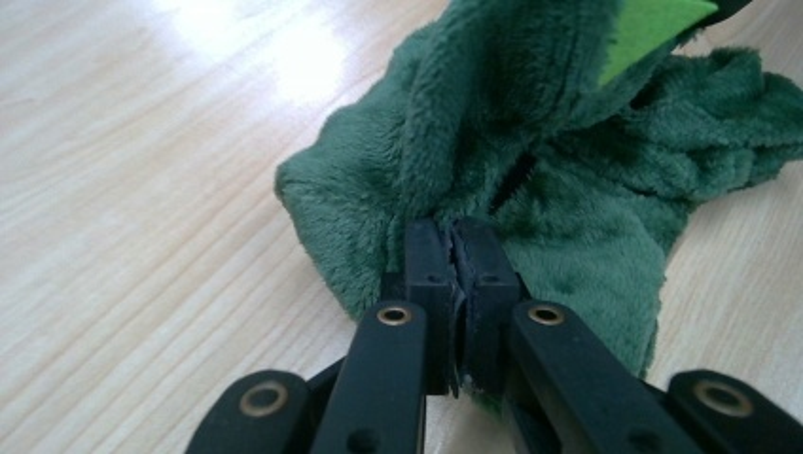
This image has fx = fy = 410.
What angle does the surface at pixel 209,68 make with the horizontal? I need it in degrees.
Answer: roughly 0 deg
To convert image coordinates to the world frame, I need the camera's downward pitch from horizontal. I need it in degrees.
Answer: roughly 59 deg
